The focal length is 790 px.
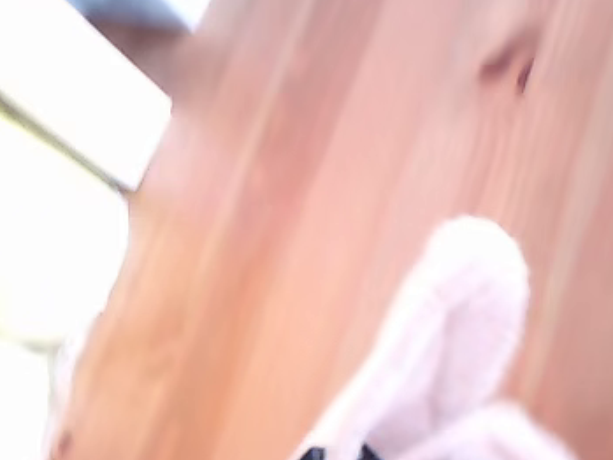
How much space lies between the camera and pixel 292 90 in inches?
17.49

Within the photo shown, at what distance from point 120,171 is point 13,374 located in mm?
130

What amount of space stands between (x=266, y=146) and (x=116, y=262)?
4.30 inches

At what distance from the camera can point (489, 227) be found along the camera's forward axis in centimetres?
35.2

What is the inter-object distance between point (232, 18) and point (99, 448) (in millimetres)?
262

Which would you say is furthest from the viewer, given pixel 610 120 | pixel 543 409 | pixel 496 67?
pixel 496 67

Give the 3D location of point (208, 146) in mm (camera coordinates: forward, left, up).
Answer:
(461, 56, 47)

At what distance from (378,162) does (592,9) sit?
0.386ft

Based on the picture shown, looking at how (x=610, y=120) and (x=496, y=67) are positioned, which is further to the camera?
(x=496, y=67)

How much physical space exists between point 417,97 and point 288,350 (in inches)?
5.52

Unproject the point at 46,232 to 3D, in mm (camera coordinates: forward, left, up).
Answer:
(418, 136, -2)

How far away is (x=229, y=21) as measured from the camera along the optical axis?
1.614ft

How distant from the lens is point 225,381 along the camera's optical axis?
0.389 m

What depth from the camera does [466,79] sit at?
15.35 inches

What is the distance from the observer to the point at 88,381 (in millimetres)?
433

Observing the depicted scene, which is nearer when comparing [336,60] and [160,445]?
[160,445]

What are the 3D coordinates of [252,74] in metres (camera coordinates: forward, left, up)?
(0.465, 0.031, 0.088)

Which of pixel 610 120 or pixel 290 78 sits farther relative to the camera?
pixel 290 78

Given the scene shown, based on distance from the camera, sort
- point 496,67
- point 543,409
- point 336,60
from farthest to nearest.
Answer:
point 336,60 → point 496,67 → point 543,409

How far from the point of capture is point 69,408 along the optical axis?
0.432 metres

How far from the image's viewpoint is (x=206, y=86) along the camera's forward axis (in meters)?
0.480

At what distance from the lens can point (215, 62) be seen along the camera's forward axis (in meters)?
0.485

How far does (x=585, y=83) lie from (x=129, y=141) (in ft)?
0.824
